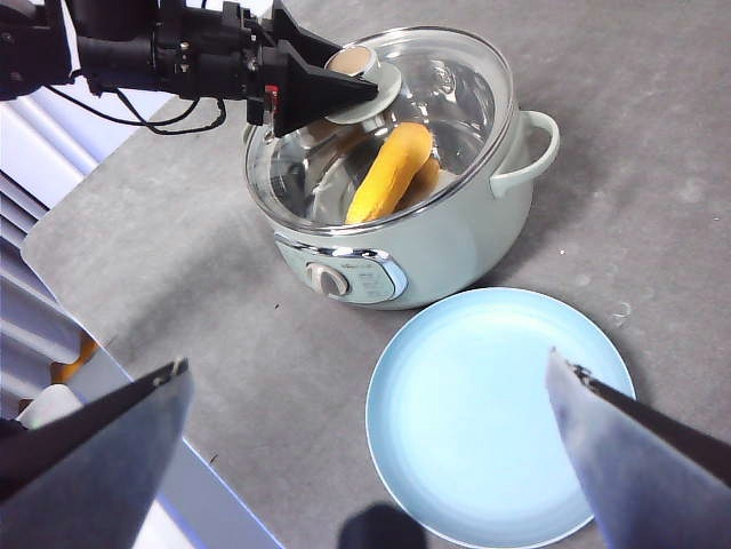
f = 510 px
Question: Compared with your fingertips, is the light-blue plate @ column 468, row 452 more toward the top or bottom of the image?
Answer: bottom

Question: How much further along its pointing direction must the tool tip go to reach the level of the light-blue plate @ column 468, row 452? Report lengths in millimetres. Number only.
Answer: 199

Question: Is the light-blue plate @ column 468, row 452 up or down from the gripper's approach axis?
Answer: down

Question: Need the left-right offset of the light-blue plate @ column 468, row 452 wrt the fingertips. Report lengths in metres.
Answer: right 0.072

